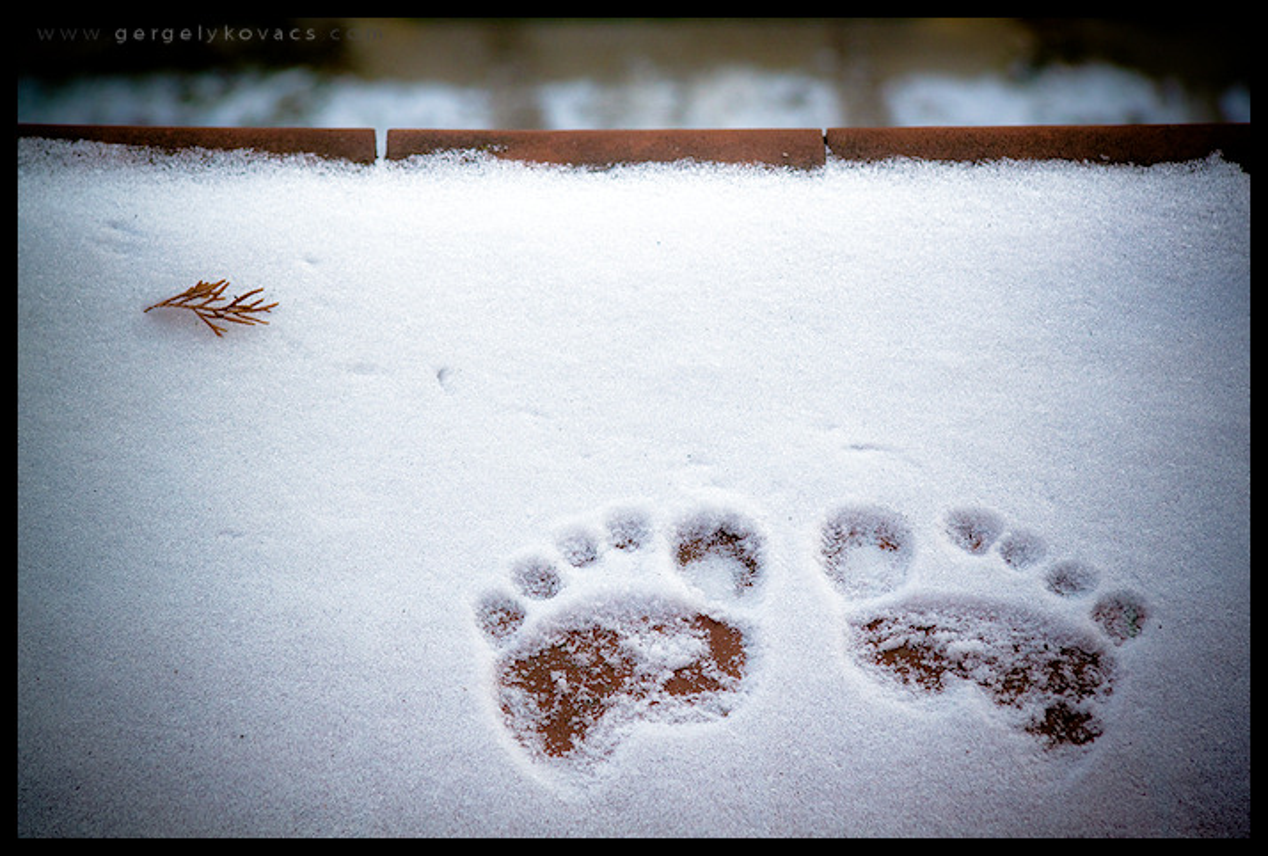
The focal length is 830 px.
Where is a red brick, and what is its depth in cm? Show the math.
Position in the image: (622, 146)
Opposite edges: (388, 142), (821, 150)
Span in the image = √((821 - 388)² + (150 - 142)²) = 433 px
Physical span ≈ 18.5 cm
Distance = focal length · physical span / span in the image = 830 · 18.5 / 433 = 35.5 cm
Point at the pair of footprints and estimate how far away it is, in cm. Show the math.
Position in the image: (705, 629)
Opposite edges: (482, 629), (1142, 624)
Span in the image = √((1142 - 482)² + (629 - 624)²) = 660 px
Physical span ≈ 24.6 cm
Distance = focal length · physical span / span in the image = 830 · 24.6 / 660 = 30.9 cm
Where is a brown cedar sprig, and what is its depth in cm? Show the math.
Position in the image: (217, 304)
Opposite edges: (146, 308), (274, 306)
Span in the image = √((274 - 146)² + (308 - 306)²) = 128 px
Physical span ≈ 5.2 cm
Distance = focal length · physical span / span in the image = 830 · 5.2 / 128 = 33.7 cm
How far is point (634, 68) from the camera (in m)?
0.461
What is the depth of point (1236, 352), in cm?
33.2
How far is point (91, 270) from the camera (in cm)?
34.4
